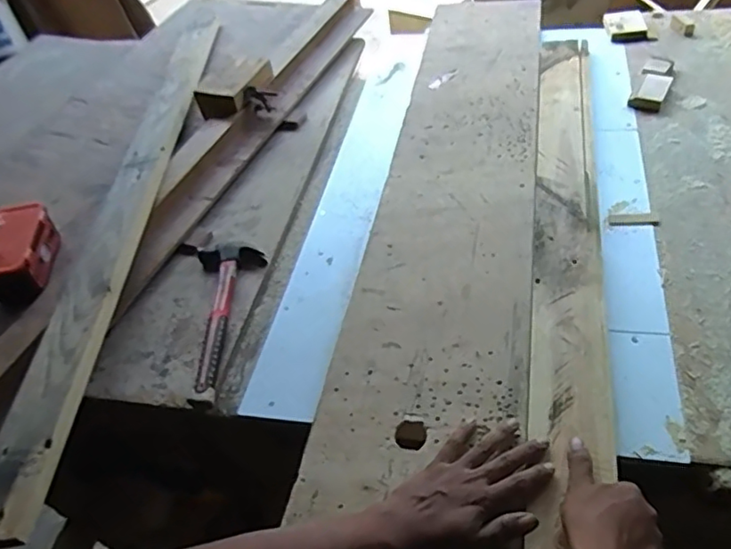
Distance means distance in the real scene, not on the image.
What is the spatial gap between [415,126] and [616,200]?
368mm

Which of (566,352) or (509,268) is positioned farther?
(509,268)

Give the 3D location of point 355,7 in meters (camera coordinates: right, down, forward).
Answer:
(-0.021, -0.602, 1.354)

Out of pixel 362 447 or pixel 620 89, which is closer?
pixel 362 447

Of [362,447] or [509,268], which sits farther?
[509,268]

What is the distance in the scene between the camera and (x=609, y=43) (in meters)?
1.173

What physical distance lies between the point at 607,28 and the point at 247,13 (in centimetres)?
82.7

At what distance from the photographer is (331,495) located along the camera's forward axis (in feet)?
1.981

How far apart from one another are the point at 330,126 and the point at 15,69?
85.3 cm

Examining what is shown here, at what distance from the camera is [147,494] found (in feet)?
2.798

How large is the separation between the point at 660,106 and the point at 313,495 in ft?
2.797

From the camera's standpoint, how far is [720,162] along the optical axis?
89.7 centimetres

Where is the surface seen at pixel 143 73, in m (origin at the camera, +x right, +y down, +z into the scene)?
(-0.467, -0.424, 1.278)

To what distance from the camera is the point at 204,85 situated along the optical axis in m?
1.112

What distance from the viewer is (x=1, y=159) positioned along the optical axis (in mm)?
1158

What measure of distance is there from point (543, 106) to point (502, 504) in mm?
722

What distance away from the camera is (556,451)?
58.9cm

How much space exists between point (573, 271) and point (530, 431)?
0.238 m

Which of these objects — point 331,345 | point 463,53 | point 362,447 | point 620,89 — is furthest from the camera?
point 463,53

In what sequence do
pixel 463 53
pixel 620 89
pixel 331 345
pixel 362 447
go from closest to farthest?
pixel 362 447 < pixel 331 345 < pixel 620 89 < pixel 463 53

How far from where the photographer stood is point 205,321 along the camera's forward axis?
2.690 ft

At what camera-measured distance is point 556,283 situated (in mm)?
745

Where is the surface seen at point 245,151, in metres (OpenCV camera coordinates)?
(-0.213, -0.219, 1.068)
